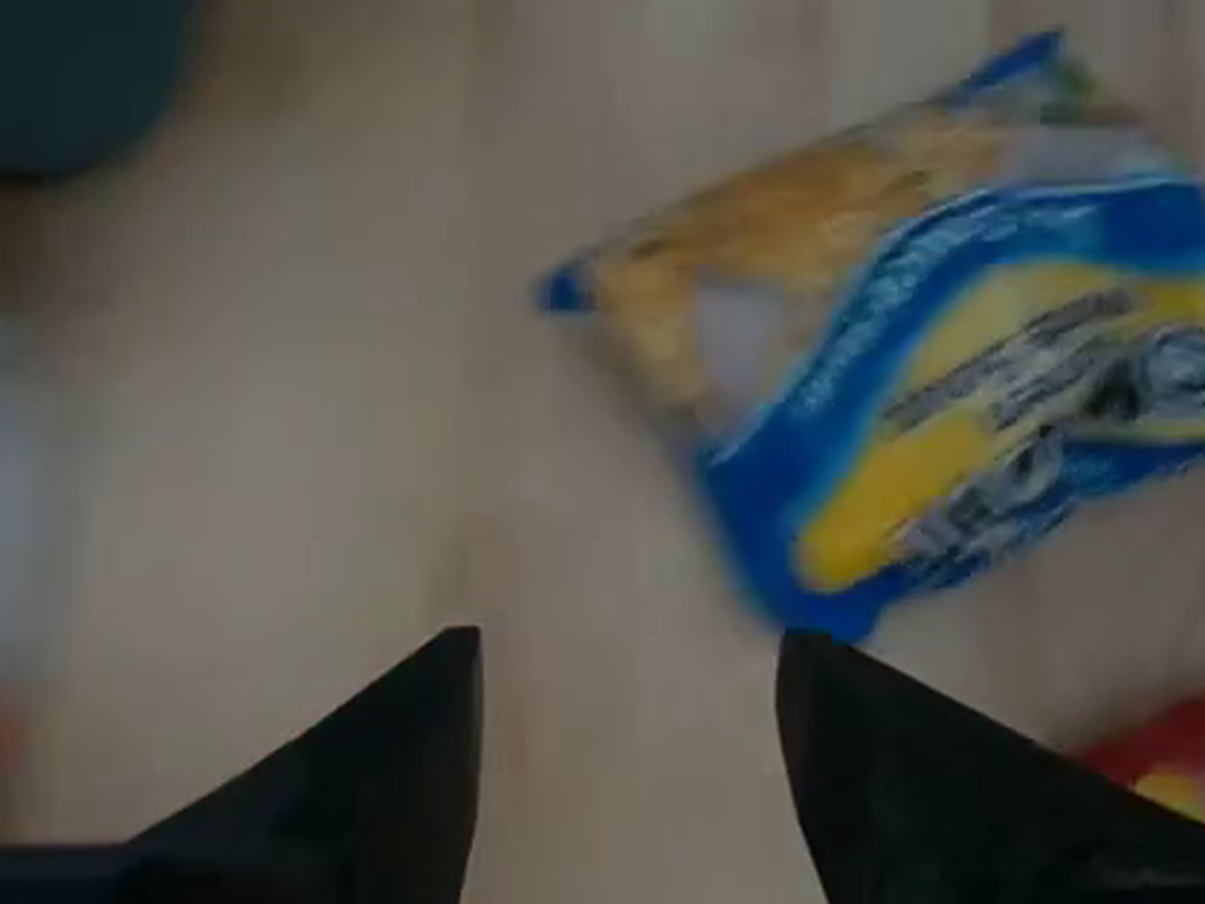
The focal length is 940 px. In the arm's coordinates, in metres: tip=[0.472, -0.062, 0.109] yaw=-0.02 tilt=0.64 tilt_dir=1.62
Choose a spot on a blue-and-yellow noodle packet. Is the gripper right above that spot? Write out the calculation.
Blue-and-yellow noodle packet: at (942, 323)
Spot straight below the gripper: (632, 736)
Error right in the picture ≈ 0.062 m
Error up in the picture ≈ 0.077 m
Picture right, in the arm's axes = (cos(yaw), sin(yaw)) = (cos(-0.02), sin(-0.02)) = (1.000, -0.020)
Picture up, in the arm's axes = (-sin(yaw), cos(yaw)) = (0.020, 1.000)
Move = error right * picture right + error up * picture up = 0.062 * (1.000, -0.020) + 0.077 * (0.020, 1.000) = (0.064, 0.076) m
Target = tip + move = (0.472, -0.062) + (0.064, 0.076) = (0.536, 0.014) m
Length of the move = sqrt(0.064^2 + 0.076^2) = 0.099 m
Lined up (within 0.02 m)? 0.099 >= 0.02, so no
